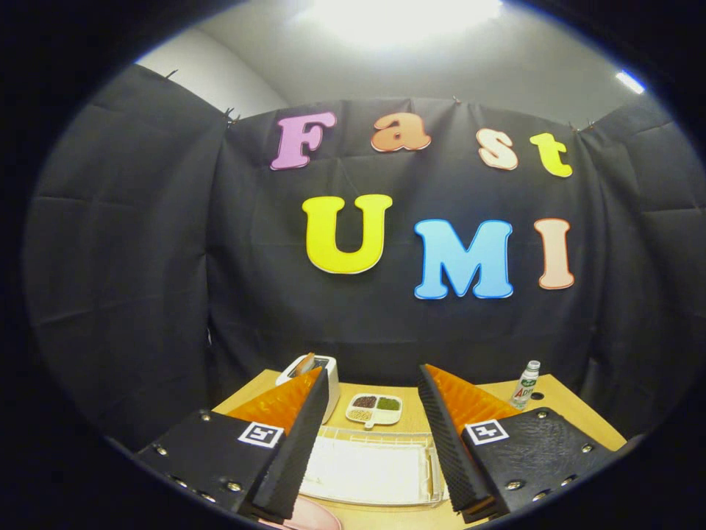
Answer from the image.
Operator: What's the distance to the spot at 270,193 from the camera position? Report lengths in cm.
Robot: 92.7 cm from the camera.
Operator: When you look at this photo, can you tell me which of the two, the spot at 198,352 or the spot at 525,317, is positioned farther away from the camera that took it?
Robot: That's the spot at 198,352.
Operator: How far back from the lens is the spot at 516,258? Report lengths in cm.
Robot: Depth: 71.5 cm.
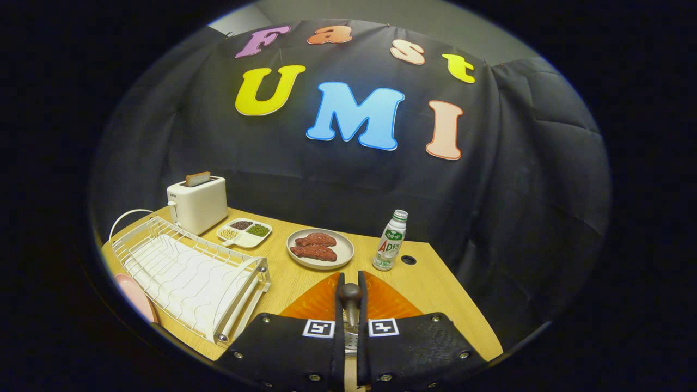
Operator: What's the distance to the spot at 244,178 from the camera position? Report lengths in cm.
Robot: 67.6 cm from the camera.
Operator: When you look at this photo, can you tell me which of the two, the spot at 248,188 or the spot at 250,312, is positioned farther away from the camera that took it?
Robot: That's the spot at 248,188.
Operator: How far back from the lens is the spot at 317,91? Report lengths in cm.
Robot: Depth: 58.9 cm.
